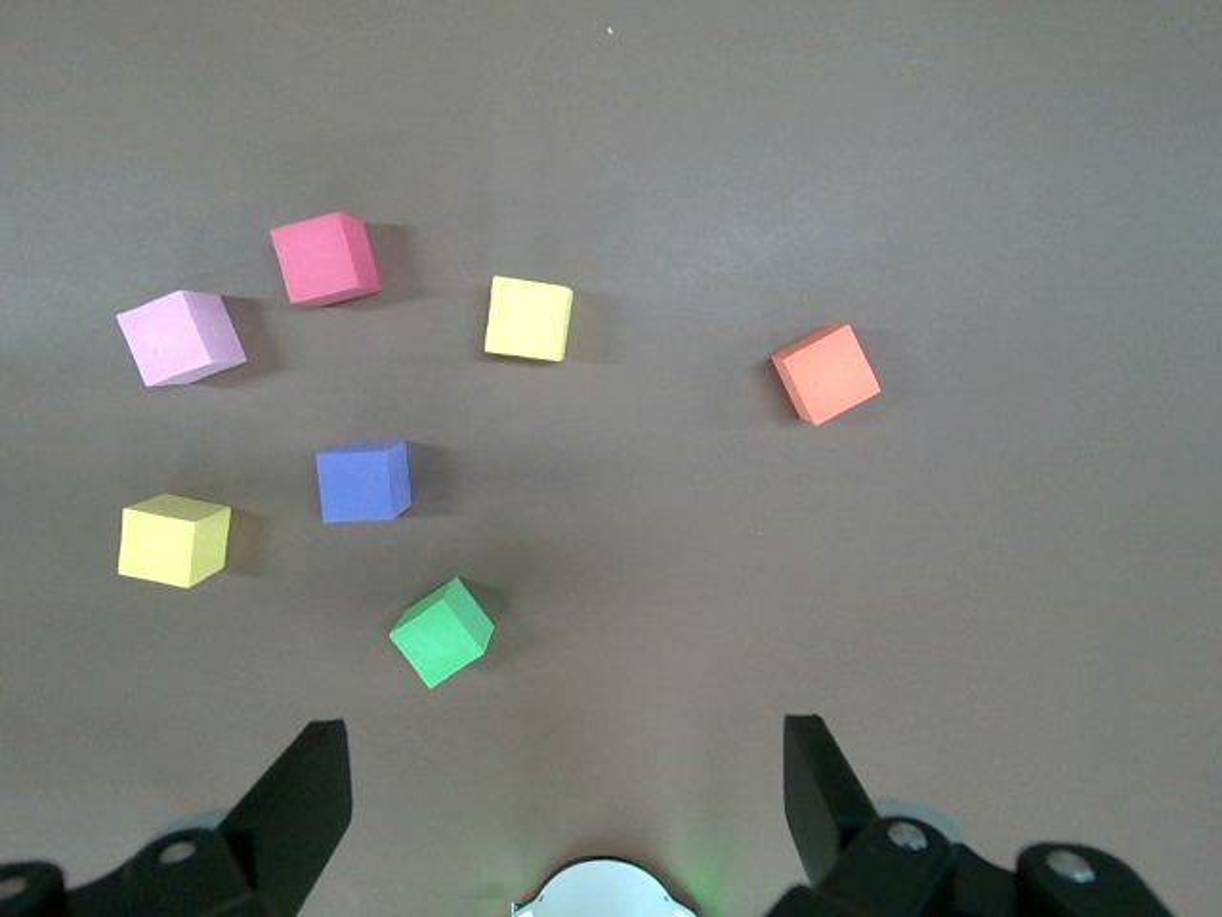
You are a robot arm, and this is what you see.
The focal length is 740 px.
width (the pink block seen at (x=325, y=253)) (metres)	0.072
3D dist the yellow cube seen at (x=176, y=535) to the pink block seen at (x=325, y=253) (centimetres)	27.1
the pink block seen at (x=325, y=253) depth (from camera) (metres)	0.585
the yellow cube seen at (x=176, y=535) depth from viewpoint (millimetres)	621
